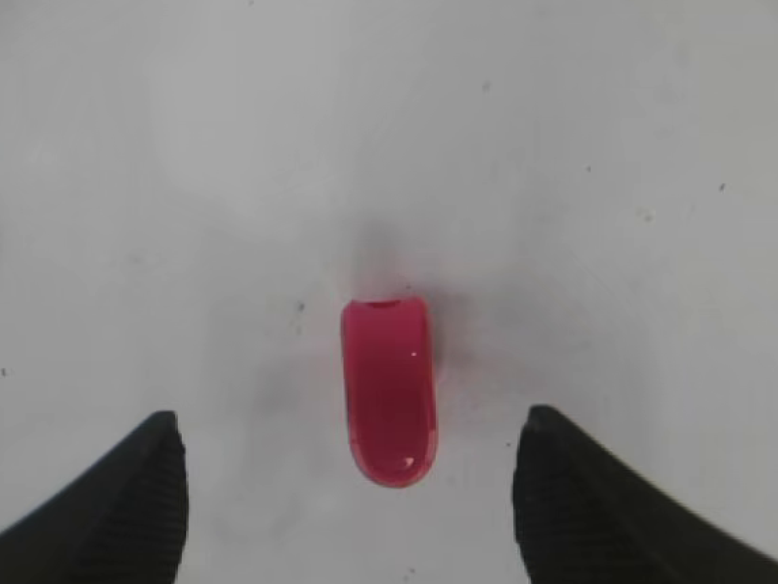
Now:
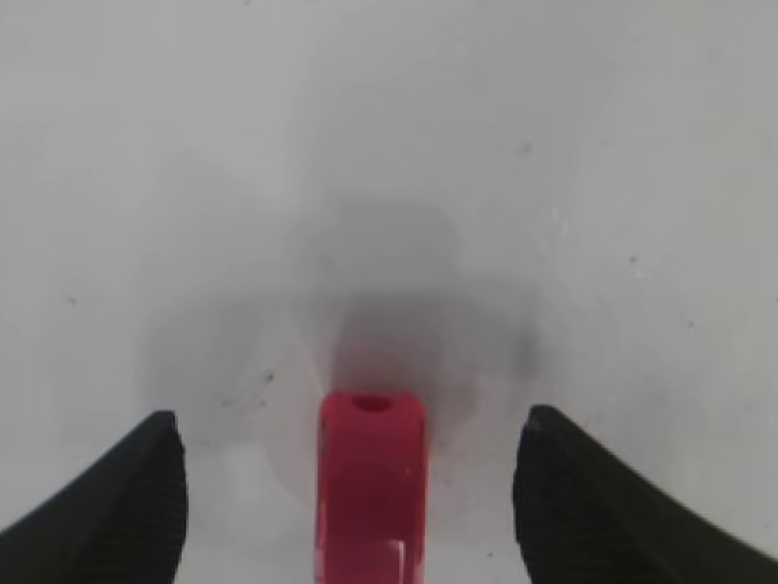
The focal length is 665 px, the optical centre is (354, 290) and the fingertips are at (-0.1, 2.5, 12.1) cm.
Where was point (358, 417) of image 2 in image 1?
[372, 313]
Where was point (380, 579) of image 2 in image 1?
[401, 436]
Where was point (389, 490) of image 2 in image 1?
[400, 370]
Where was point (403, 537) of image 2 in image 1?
[416, 401]
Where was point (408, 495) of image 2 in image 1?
[416, 368]
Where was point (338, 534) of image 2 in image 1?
[364, 403]
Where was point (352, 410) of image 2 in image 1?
[367, 310]
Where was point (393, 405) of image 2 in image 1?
[400, 303]
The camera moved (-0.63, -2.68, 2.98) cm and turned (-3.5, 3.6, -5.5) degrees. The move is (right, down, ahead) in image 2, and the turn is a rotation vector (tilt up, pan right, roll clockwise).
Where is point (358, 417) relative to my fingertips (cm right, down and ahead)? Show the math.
Same point in image 1: (372, 313)
Lens distortion: small
With the camera's turn undone = (372, 313) rotated by (3.5, -3.6, 5.5) degrees = (330, 272)
Parallax in y = 272 - 417 = -145 px
Pixels from centre = 272 - 290 = -18 px
Depth = (focal length * move down - pixels from centre * move ahead) / parallax = (665 * (-2.68) - (-18) * 2.98) / (-145) = (-1782.2 - (-53.64)) / (-145) = -1728.56 / (-145) = 11.9 cm
Right of the camera = (x - centre x) * depth / focal length = (358 - 354) * 11.9 / 665 = 0.1 cm
Down from the camera = (y - centre y) * depth / focal length = (417 - 290) * 11.9 / 665 = 2.3 cm
From the fingertips = (right, down, depth) - fingertips = (0.1, 2.3, 11.9) - (-0.1, 2.5, 12.1) = (0.2, -0.2, -0.2) cm
Between the fingers? yes
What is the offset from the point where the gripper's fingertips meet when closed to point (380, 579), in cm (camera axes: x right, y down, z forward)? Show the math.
Same point in image 1: (401, 436)
Lens distortion: small
With the camera's turn undone = (401, 436) rotated by (3.5, -3.6, 5.5) degrees = (347, 396)
Parallax in y = 396 - 579 = -183 px
Pixels from centre = 396 - 290 = 106 px
Depth = (focal length * move down - pixels from centre * move ahead) / parallax = (665 * (-2.68) - 106 * 2.98) / (-183) = (-1782.2 - 315.88) / (-183) = -2098.08 / (-183) = 11.5 cm
Right of the camera = (x - centre x) * depth / focal length = (380 - 354) * 11.5 / 665 = 0.4 cm
Down from the camera = (y - centre y) * depth / focal length = (579 - 290) * 11.5 / 665 = 5.0 cm
From the fingertips = (right, down, depth) - fingertips = (0.4, 5.0, 11.5) - (-0.1, 2.5, 12.1) = (0.5, 2.5, -0.6) cm
Between the fingers? no
